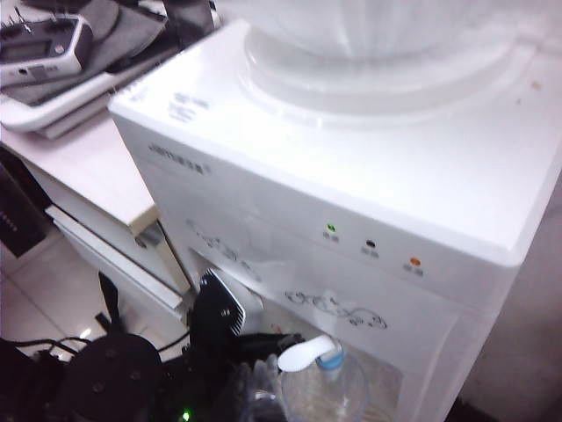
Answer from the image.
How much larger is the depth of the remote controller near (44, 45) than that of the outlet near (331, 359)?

~340 millimeters

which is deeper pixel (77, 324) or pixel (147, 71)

pixel (77, 324)

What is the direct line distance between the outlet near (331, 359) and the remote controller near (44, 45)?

~685 millimeters

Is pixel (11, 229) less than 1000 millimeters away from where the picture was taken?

nope

